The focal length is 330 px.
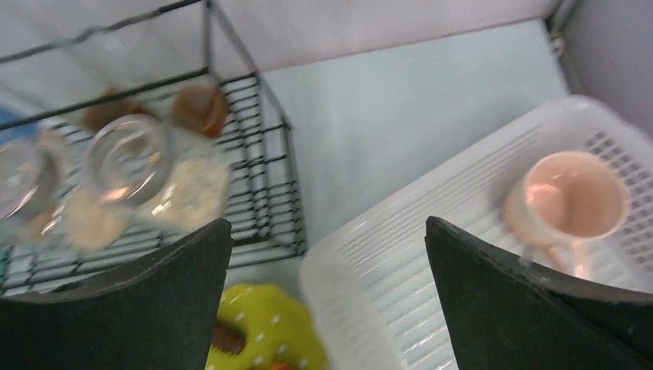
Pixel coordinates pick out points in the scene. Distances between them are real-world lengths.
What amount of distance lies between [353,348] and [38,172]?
12.13 inches

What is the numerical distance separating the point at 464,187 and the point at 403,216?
8.1 cm

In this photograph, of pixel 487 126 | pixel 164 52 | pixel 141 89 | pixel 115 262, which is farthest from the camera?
pixel 115 262

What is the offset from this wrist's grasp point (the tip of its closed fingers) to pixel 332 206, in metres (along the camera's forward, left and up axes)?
(0.301, -0.005, -0.010)

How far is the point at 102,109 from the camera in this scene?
0.317 m

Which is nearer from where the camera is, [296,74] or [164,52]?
[164,52]

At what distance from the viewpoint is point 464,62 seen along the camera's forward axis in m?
0.485

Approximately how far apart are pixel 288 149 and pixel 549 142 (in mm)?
328

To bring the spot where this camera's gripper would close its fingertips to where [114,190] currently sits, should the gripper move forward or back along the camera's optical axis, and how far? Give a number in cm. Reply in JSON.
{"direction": "forward", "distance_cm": 8.5}

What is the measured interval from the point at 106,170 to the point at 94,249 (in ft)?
0.417

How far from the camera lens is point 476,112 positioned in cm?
45.7

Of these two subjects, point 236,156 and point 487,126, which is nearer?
point 487,126

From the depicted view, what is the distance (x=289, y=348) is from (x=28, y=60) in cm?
40.2

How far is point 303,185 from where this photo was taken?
46.7 cm

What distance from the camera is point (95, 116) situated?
312 millimetres

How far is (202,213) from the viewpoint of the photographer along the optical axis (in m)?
0.292

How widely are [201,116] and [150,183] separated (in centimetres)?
12.4

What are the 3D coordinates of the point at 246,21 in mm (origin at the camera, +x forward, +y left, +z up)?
(453, 114, 226)

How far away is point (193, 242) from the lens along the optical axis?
0.360 ft

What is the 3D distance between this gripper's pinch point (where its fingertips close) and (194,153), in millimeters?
173

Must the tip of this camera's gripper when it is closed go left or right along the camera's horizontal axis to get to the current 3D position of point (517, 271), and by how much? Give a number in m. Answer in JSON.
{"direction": "right", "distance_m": 0.049}

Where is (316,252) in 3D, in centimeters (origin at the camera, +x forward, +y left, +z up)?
(33.2, 1.2, -6.6)

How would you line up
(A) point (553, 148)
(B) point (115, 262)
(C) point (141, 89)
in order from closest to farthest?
(C) point (141, 89), (A) point (553, 148), (B) point (115, 262)

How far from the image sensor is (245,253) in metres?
0.452

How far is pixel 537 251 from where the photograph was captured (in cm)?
37.3

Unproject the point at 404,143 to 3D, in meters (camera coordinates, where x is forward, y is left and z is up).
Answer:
(0.462, -0.105, 0.060)

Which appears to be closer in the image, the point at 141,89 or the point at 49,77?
the point at 141,89
